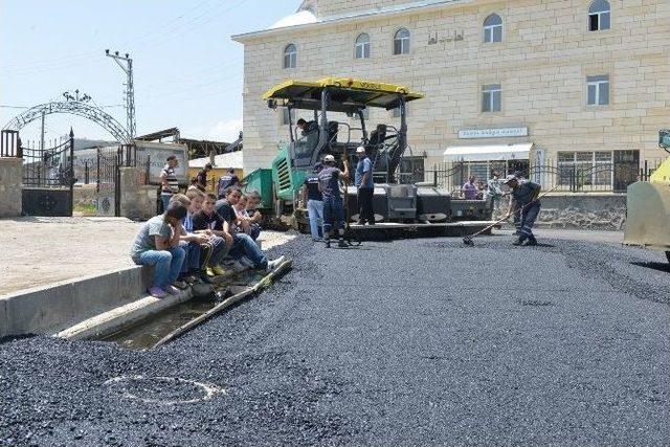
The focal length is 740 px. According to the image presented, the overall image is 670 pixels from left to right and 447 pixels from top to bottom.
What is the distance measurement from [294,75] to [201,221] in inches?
1020

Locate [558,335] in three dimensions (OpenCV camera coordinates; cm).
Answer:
(171, 86, 566)

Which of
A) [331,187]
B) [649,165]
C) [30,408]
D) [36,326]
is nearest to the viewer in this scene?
[30,408]

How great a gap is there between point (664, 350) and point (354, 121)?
8.98 m

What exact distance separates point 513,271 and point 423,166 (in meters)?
18.0

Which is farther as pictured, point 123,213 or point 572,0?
point 572,0

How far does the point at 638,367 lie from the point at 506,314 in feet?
5.62

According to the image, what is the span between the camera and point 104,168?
19.8 m

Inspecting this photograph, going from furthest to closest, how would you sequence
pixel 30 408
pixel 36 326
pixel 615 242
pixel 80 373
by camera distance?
pixel 615 242, pixel 36 326, pixel 80 373, pixel 30 408

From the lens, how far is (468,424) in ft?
12.2

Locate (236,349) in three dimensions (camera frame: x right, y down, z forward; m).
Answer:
(-0.71, 0.90, 5.31)

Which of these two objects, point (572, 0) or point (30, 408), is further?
point (572, 0)

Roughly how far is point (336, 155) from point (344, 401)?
29.6 feet

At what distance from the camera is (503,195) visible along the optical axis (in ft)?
57.4

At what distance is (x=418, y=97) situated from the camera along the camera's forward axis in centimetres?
1362

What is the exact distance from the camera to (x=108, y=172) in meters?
19.2

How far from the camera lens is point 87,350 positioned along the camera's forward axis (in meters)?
4.88

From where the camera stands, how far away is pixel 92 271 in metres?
7.04

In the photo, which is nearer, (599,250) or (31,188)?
(599,250)

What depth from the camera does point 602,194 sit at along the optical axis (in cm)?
1902

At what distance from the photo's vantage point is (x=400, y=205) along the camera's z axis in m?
12.2

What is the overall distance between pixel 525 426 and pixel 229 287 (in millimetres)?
4637

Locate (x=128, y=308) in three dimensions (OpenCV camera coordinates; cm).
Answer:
(-177, 73, 634)
